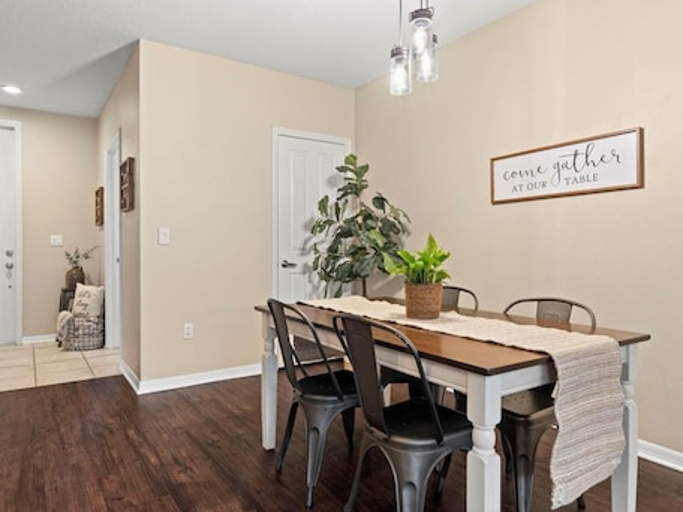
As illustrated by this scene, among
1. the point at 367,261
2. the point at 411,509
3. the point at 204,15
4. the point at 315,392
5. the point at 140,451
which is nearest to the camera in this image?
the point at 411,509

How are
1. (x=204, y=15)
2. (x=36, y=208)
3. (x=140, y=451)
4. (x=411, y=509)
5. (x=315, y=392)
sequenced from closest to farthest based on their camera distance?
1. (x=411, y=509)
2. (x=315, y=392)
3. (x=140, y=451)
4. (x=204, y=15)
5. (x=36, y=208)

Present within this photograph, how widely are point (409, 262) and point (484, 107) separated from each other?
1.72 meters

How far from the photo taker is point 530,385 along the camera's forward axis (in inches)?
60.0

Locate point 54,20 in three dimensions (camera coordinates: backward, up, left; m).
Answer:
(-3.08, 1.53, 1.87)

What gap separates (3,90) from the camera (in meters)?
4.47

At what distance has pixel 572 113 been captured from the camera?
9.12 feet

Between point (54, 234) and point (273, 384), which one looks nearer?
point (273, 384)

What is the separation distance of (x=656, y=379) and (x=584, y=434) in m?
1.25

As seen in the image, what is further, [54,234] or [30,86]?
[54,234]

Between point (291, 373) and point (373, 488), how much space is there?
64 cm

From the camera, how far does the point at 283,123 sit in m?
4.16

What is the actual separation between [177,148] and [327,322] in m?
2.21

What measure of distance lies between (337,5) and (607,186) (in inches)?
75.4

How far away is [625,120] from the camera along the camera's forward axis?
8.34ft

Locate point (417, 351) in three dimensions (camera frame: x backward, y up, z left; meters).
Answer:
(-1.51, -0.30, -0.24)

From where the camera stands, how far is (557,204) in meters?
2.86

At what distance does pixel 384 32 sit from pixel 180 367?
9.44ft

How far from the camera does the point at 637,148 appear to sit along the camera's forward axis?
249 centimetres

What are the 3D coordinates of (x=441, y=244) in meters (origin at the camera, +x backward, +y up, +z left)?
(-3.67, 0.09, -0.76)

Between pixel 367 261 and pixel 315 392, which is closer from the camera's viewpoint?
pixel 315 392

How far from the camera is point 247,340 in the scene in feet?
13.1

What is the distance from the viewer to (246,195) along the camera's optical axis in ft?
13.0
